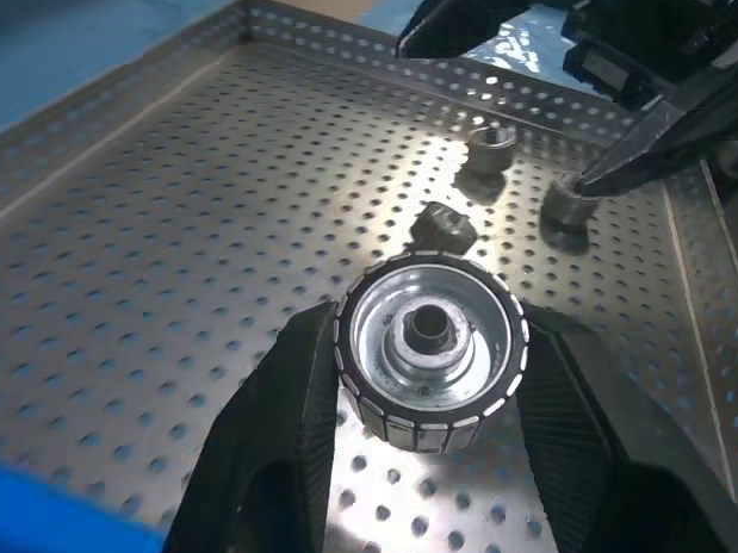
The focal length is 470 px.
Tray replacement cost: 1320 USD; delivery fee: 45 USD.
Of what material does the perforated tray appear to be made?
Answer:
Bare metal
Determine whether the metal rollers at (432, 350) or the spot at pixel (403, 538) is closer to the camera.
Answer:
metal rollers at (432, 350)
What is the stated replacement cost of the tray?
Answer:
1320 USD
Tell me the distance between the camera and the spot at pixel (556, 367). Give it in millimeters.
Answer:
77
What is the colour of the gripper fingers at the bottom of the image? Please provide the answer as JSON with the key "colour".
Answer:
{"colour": "black"}
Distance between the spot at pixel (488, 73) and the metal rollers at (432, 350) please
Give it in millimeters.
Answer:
382
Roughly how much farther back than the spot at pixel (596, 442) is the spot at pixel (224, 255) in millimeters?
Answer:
209
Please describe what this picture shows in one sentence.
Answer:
A black gripper holds a round, ridged metal part with a hollow centre above a perforated metal tray, in which several smaller metal pieces lie near another dark gripper.
